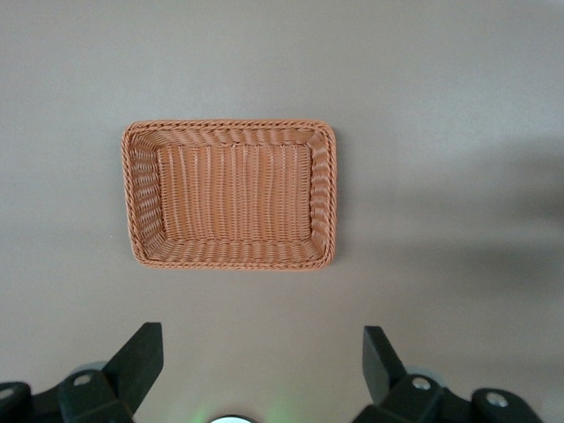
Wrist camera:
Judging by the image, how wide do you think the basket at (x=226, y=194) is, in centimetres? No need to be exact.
24 centimetres

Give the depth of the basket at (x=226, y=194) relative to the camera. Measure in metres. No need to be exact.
0.62 metres

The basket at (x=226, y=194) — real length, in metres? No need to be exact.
0.34 metres

